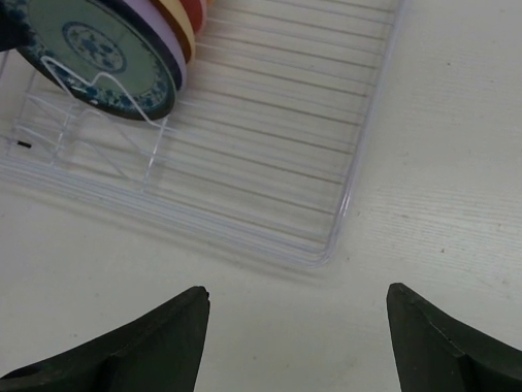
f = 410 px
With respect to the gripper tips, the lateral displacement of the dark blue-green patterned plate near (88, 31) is 16 cm left.
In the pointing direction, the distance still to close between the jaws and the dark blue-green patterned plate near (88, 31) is 24 cm.
